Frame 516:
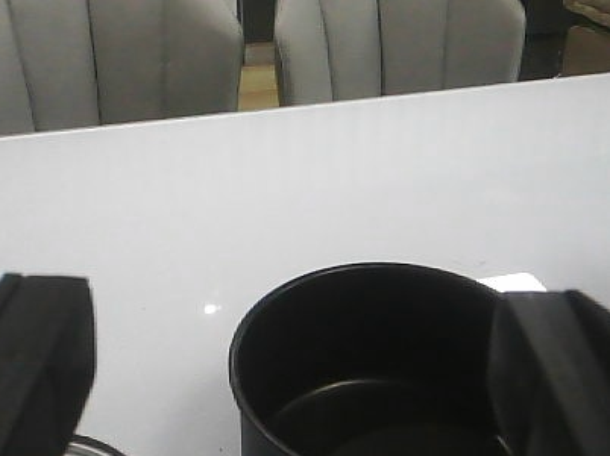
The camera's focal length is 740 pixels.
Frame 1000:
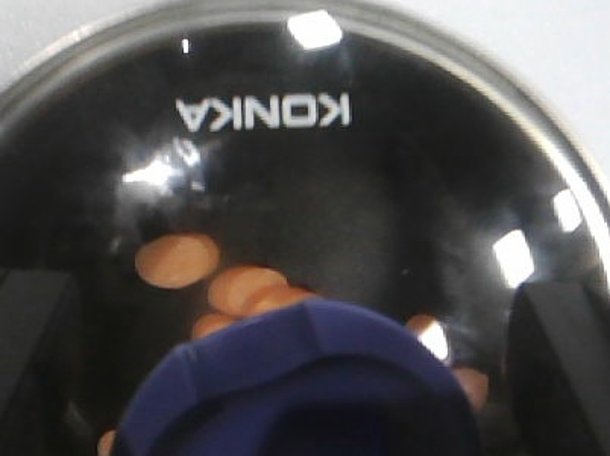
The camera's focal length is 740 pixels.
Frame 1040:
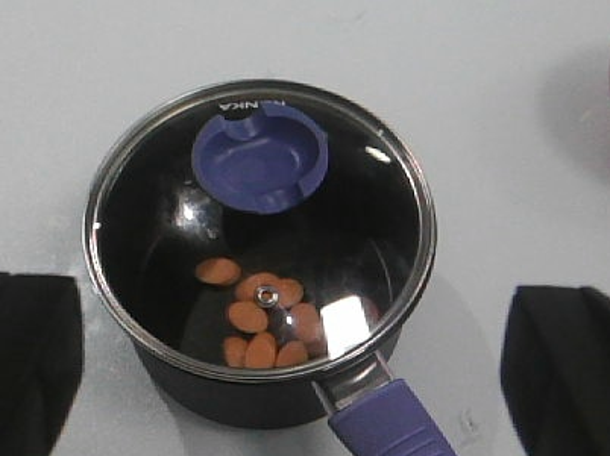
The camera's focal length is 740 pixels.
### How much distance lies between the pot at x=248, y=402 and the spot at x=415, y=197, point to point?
The pot at x=248, y=402 and the spot at x=415, y=197 sit about 129 millimeters from each other.

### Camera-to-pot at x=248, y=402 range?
The depth of the pot at x=248, y=402 is 365 millimeters.

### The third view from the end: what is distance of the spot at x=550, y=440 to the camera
Looking through the camera, the spot at x=550, y=440 is about 92 millimeters away.

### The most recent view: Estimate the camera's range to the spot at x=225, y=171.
The distance from the camera to the spot at x=225, y=171 is 332 millimeters.

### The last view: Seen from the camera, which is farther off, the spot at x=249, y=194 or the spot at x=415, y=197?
Given the spot at x=249, y=194 and the spot at x=415, y=197, the farther one from the lens is the spot at x=415, y=197.

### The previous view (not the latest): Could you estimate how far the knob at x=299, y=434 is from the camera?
Along the camera's viewing axis, the knob at x=299, y=434 is 92 millimeters out.

